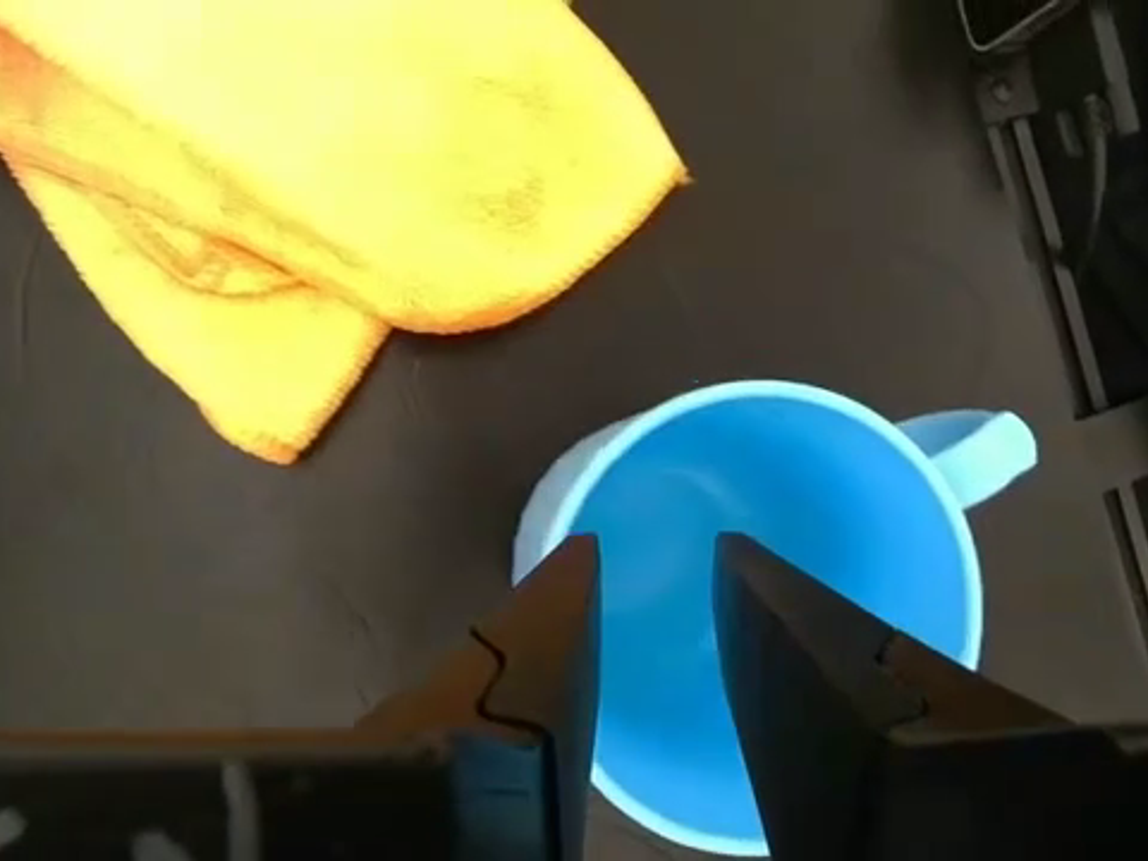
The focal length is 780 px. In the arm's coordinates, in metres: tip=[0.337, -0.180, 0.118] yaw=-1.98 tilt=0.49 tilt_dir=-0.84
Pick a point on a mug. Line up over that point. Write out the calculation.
Mug: pixel (761, 458)
Going straight down, the gripper lands at: (538, 542)
Gap right in the picture ≈ 0.050 m
Gap up in the picture ≈ 0.022 m
Picture right, in the arm's axes = (cos(yaw), sin(yaw)) = (cos(-1.98), sin(-1.98)) = (-0.398, -0.917)
Picture up, in the arm's axes = (-sin(yaw), cos(yaw)) = (0.917, -0.398)
Move = gap right × picture right + gap up × picture up = 0.050 × (-0.398, -0.917) + 0.022 × (0.917, -0.398) = (0.000, -0.055) m
Target = tip + move = (0.337, -0.180) + (0.000, -0.055) = (0.337, -0.235) m
Length of the move = √(0.000² + (-0.055)²) = 0.055 m
Lined up before moving (within 0.02 m)? 0.055 ≥ 0.02, so no
